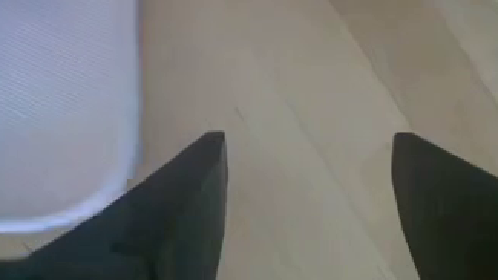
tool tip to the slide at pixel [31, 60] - 0.152 meters.
